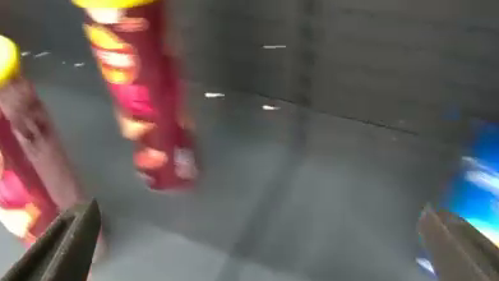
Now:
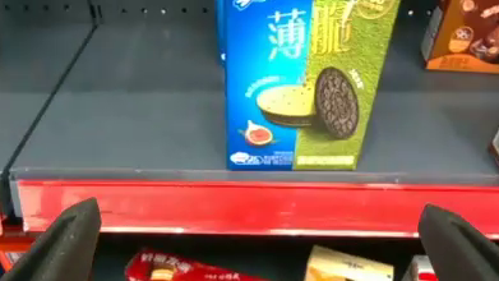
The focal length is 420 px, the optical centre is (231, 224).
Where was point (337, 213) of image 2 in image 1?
out of view
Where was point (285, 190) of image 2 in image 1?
out of view
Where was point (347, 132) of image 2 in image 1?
out of view
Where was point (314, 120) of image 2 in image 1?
out of view
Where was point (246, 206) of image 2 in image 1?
out of view
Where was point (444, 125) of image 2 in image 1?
out of view
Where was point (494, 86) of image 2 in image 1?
out of view
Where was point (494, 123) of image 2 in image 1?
out of view
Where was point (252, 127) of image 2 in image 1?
out of view
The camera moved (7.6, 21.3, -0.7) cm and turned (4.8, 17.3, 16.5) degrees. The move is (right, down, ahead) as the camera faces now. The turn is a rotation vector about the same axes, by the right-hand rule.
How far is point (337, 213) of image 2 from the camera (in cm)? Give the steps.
In image 1: out of view, so can't triangulate
Estimated depth ≈ 31.1 cm
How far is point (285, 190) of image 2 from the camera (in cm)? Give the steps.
In image 1: out of view, so can't triangulate
Estimated depth ≈ 30.3 cm
